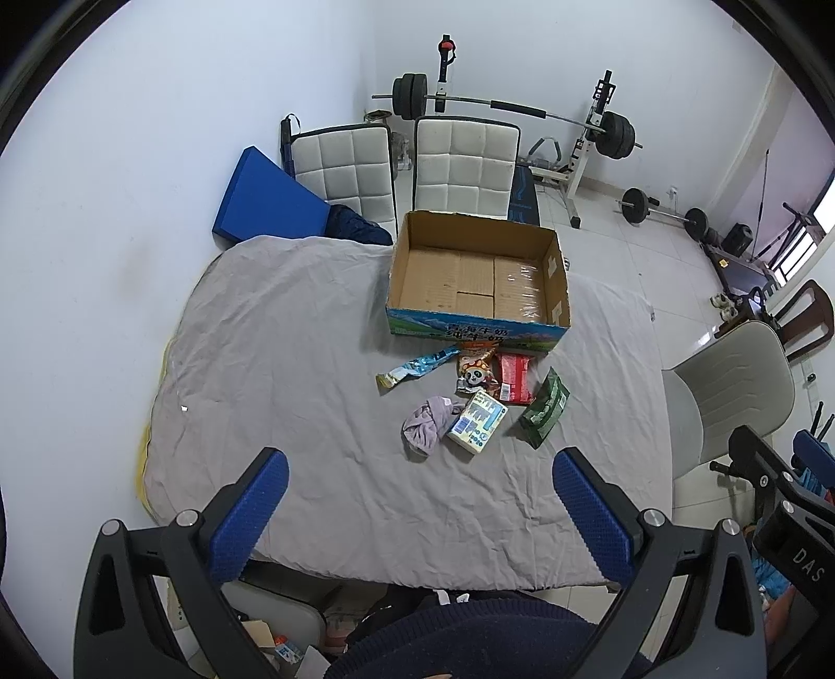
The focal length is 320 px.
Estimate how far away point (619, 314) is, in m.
0.609
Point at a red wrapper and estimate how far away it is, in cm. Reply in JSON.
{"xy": [514, 390], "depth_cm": 51.2}
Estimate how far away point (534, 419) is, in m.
0.466
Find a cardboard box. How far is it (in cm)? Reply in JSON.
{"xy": [465, 277], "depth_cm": 62.7}
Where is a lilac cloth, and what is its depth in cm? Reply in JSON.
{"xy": [430, 420], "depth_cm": 47.0}
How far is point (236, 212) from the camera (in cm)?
63.2
